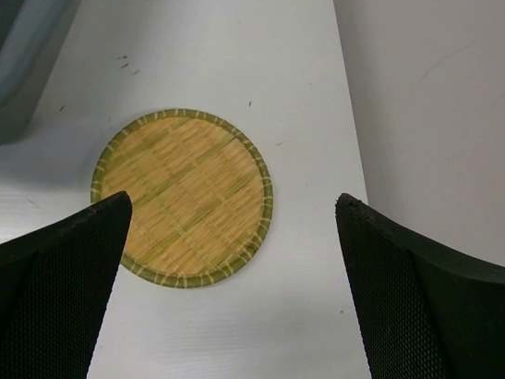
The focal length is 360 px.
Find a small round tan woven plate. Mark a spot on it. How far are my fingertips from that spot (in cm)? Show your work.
Where the fingertips would meet: pixel (232, 201), depth ~ 14.9 cm
Small round tan woven plate: pixel (196, 179), depth ~ 37.1 cm
Forward = object depth - fingertip depth = 37.1 - 14.9 = 22.2 cm
Right of the fingertips ~ -4.5 cm
Down from the fingertips ~ 0.7 cm
Straight-line distance = sqrt(forward**2 + right**2 + down**2) = sqrt(22.2**2 + (-4.5)**2 + 0.7**2) = 22.7 cm
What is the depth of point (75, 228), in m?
0.102
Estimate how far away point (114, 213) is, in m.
0.131
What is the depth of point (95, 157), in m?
0.354
